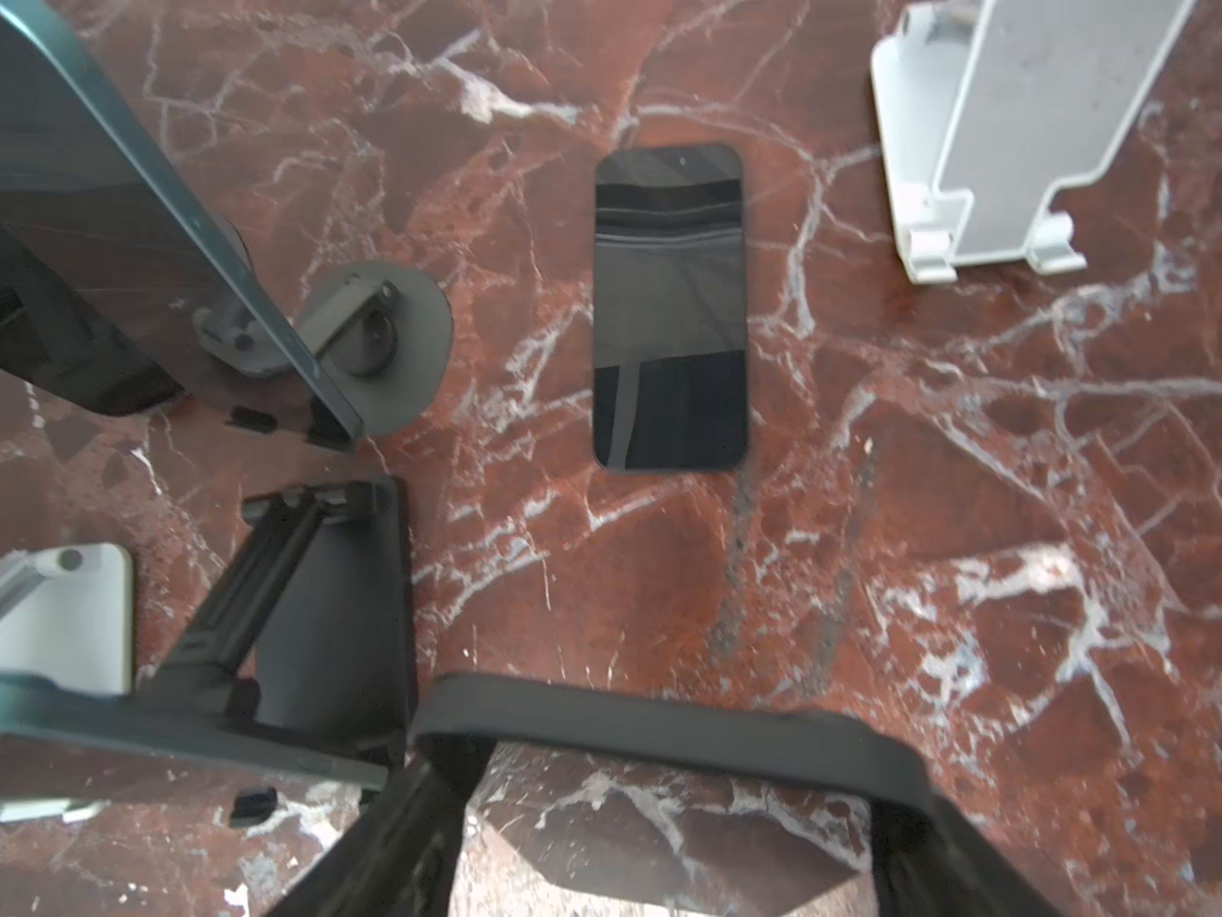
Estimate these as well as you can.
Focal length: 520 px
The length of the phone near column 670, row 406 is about 149 mm.
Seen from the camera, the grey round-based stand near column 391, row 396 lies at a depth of 253 mm.
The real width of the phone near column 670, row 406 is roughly 72 mm.
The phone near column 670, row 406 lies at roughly 236 mm from the camera.
